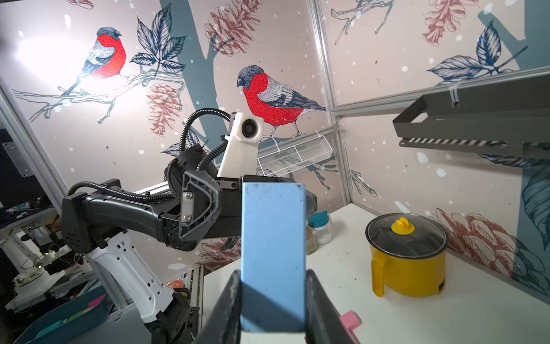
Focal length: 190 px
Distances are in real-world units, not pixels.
* **dist pixel <147, 87> to pixel <98, 250>:** 492 millimeters
* **dist pixel <149, 117> to pixel <318, 266>:** 741 millimeters
* **dist pixel <76, 290> to pixel <288, 289>:** 1453 millimeters
* **farther one between pixel <98, 250> and pixel <149, 117>:** pixel <149, 117>
* **distance from camera to pixel <76, 290>:** 984 millimeters
* **farther of pixel <288, 289> and pixel <318, 266>:** pixel <318, 266>
